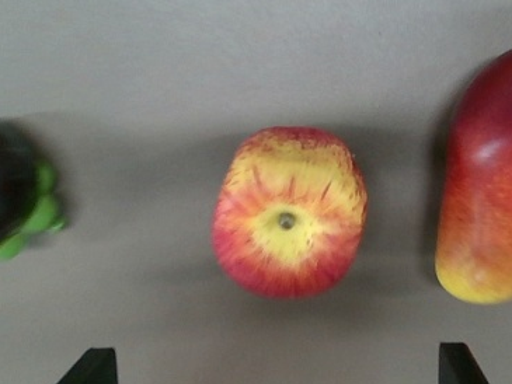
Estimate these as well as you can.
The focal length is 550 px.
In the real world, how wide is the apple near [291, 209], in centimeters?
It's about 5.8cm across.

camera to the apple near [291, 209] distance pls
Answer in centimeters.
I'd say 21.6cm.

